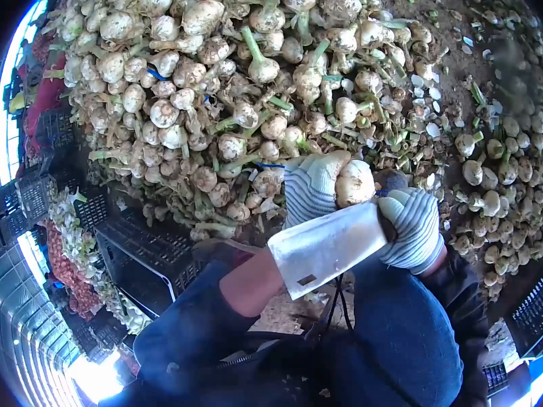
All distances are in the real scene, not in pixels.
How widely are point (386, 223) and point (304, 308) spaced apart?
596mm

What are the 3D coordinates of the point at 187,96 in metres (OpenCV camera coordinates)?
(-0.138, -0.176, 0.289)

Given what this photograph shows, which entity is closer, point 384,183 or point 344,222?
point 344,222

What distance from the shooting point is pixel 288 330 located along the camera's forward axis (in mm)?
748

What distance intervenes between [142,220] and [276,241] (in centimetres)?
76.6

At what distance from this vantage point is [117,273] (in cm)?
71.2

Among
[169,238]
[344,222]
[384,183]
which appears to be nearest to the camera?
[344,222]

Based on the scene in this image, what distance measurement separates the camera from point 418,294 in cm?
18.1

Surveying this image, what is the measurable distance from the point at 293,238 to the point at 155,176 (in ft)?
1.481

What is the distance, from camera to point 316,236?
0.541 feet

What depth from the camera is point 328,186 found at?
0.193 meters

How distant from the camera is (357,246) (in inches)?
7.12

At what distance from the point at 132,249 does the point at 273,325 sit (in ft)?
2.038

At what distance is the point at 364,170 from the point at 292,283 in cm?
13.2

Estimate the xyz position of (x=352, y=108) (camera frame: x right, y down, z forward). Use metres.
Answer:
(0.158, -0.192, 0.364)

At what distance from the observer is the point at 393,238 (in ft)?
0.650

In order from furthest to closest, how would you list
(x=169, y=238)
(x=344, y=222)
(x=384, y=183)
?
(x=169, y=238) → (x=384, y=183) → (x=344, y=222)

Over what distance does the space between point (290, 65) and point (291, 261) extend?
1.350 feet

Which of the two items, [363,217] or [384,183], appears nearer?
[363,217]

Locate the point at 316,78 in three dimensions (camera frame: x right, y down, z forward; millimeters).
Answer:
(81, -234, 333)

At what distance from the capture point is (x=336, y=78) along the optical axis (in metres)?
0.359

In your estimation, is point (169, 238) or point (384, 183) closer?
point (384, 183)

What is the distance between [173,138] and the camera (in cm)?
33.5
